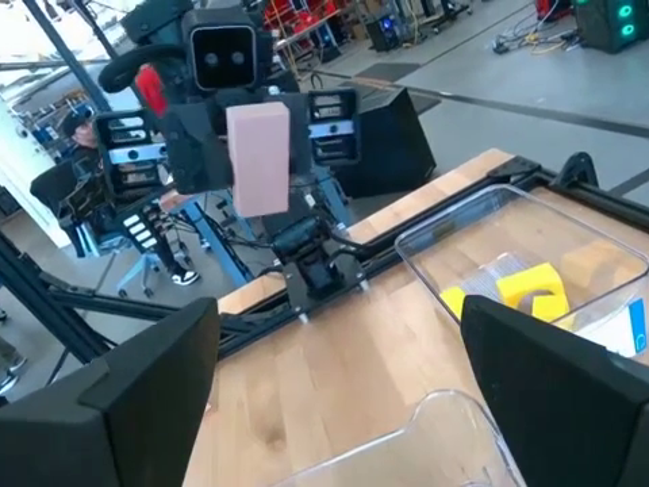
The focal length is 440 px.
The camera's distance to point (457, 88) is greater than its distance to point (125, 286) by 0.67 meters.
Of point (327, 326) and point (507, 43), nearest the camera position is point (327, 326).
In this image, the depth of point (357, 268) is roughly 0.68 meters.
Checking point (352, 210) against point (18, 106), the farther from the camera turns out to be point (18, 106).
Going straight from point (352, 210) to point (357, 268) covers 2.11 meters.
